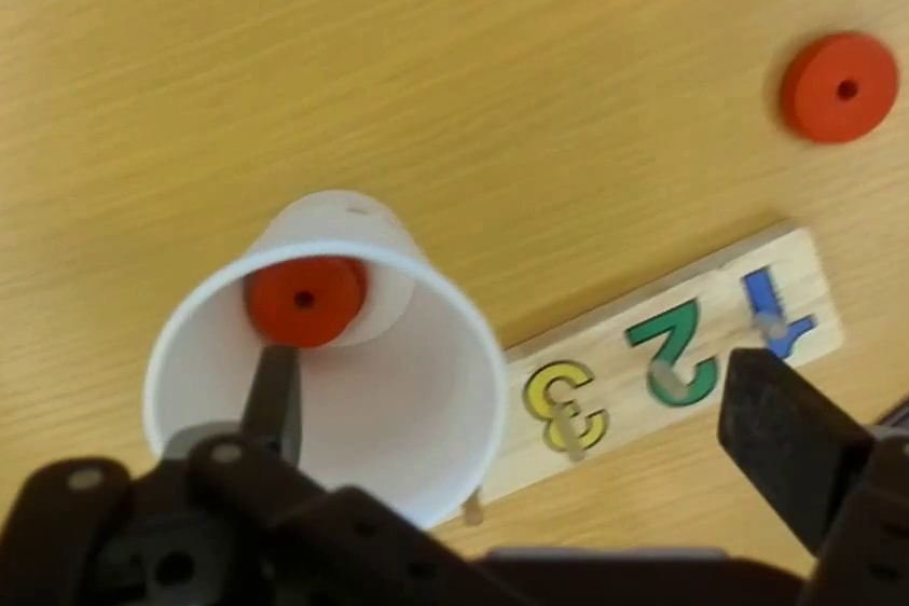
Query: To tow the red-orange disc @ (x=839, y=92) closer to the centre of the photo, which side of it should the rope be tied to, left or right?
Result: Left
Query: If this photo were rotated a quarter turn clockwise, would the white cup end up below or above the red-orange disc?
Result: Above
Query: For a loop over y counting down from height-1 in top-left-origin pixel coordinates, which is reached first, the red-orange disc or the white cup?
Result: The white cup
